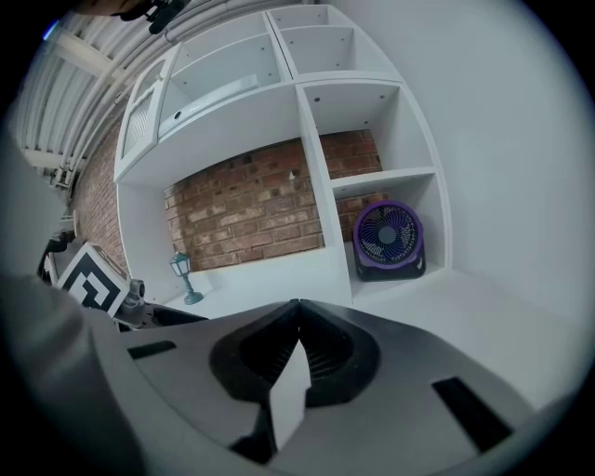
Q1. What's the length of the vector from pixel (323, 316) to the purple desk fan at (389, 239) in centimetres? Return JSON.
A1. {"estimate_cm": 27.6}

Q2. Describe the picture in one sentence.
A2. A fisheye view from above a gripper shows a white shelving unit against a brick wall, with a purple and black fan in a lower cubby and a small teal lamp-shaped ornament to the left.

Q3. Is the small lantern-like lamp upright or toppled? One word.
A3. Upright

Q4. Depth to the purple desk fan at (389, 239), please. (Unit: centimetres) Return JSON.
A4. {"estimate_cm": 28.0}

